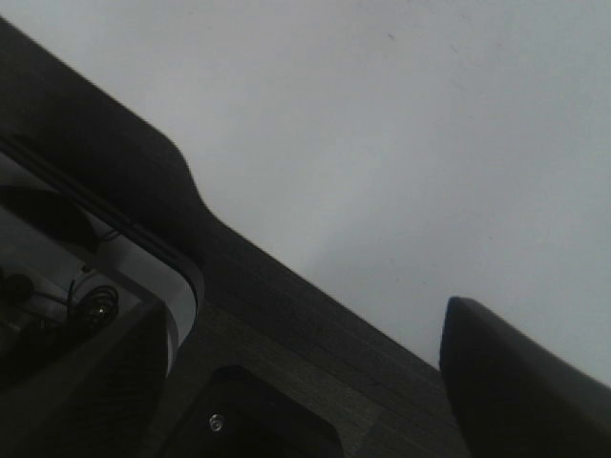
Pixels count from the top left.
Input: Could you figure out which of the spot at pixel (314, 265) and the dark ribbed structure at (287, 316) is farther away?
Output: the dark ribbed structure at (287, 316)
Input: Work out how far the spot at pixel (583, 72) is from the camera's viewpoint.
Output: 12.9 inches
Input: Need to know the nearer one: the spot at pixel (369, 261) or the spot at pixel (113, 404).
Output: the spot at pixel (113, 404)
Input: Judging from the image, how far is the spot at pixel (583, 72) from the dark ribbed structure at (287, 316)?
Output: 34.7 inches
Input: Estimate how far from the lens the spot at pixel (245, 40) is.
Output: 12.2 inches
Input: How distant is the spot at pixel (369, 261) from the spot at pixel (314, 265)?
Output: 1.5 inches
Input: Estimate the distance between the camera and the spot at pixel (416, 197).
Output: 12.6 inches
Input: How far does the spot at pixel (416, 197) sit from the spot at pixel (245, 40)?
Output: 6.0 inches
